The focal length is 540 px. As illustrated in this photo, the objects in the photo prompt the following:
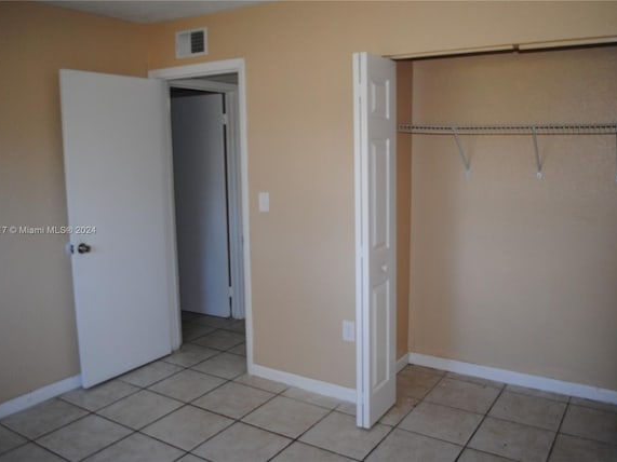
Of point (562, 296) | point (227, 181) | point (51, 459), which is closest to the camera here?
point (51, 459)

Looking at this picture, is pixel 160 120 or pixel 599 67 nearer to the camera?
pixel 599 67

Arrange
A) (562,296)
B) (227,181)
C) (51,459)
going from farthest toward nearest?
(227,181) → (562,296) → (51,459)

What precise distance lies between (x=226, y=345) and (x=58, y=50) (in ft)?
7.93

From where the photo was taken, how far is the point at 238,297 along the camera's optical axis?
499 cm

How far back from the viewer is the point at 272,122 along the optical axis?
3.42m

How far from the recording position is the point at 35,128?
10.7 feet

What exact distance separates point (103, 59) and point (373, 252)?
7.48 ft

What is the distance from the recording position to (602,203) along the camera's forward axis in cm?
311

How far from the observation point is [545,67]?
3175 millimetres

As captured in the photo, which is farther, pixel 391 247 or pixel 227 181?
pixel 227 181

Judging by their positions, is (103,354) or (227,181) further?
(227,181)

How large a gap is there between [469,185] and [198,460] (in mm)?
2285

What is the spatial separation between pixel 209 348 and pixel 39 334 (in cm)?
130

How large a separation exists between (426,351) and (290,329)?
1.00 meters

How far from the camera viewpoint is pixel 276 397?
340 centimetres

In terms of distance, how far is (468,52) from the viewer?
278 cm

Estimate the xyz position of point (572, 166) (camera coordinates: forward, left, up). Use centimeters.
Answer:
(317, -153, 37)

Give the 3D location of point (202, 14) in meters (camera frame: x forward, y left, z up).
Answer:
(3.57, 0.70, 1.43)

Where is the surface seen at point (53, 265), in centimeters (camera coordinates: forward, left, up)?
(339, 160, -21)

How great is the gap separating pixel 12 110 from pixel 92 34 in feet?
2.58

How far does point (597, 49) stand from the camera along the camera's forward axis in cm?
302

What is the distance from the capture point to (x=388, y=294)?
121 inches
